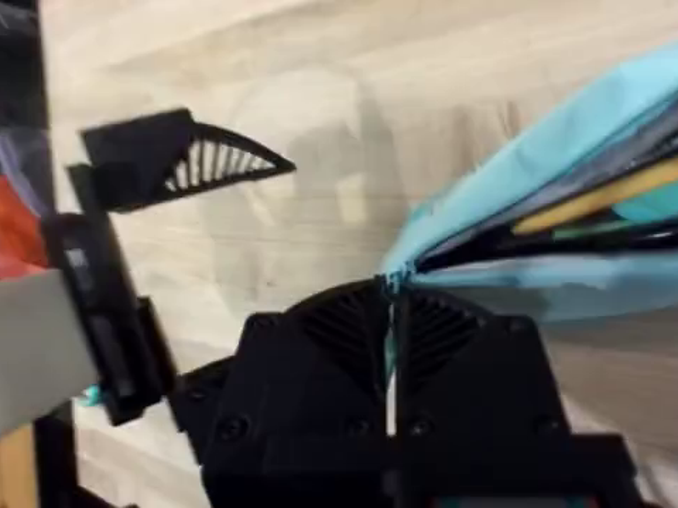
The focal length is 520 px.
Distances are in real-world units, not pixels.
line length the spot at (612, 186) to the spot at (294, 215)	9.9 inches
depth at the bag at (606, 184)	8.0 inches
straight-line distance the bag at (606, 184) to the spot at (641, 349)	4.2 inches
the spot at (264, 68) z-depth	16.3 inches
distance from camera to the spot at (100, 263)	9.8 inches
